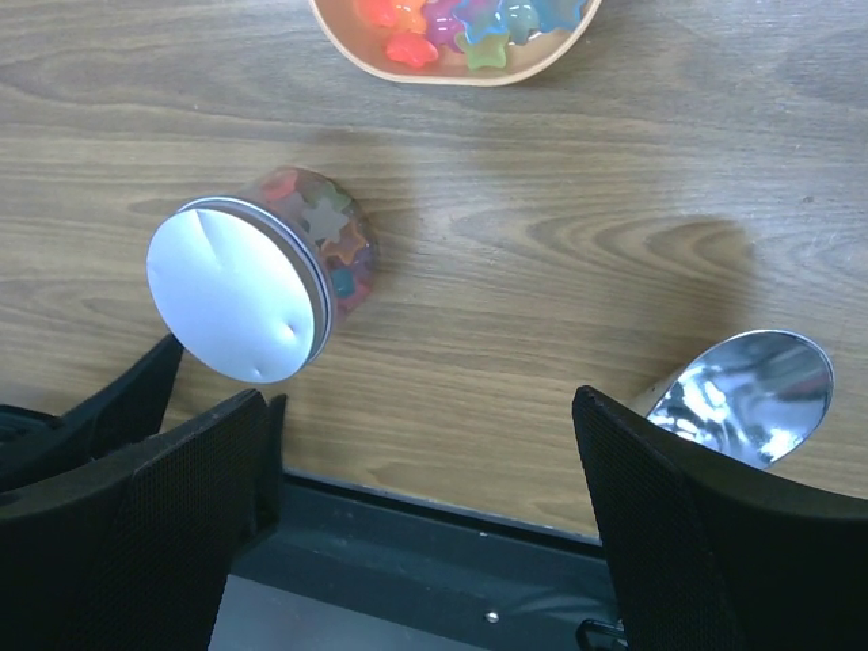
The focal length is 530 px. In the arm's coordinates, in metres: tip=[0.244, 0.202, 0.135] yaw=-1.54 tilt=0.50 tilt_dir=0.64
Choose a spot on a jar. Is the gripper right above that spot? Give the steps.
Jar: pixel (258, 267)
Going straight down, the gripper lands at: (499, 257)
Offset right in the picture: about -0.083 m
Offset up in the picture: about 0.012 m
Picture right, in the arm's axes = (cos(yaw), sin(yaw)) = (cos(-1.54), sin(-1.54)) = (0.031, -1.000)
Picture up, in the arm's axes = (-sin(yaw), cos(yaw)) = (1.000, 0.031)
Move = offset right * picture right + offset up * picture up = -0.083 * (0.031, -1.000) + 0.012 * (1.000, 0.031) = (0.009, 0.083) m
Goal = tip + move = (0.244, 0.202) + (0.009, 0.083) = (0.253, 0.285) m
Length of the move = sqrt(0.009^2 + 0.083^2) = 0.083 m
Lined up (within 0.02 m)? 0.083 >= 0.02, so no
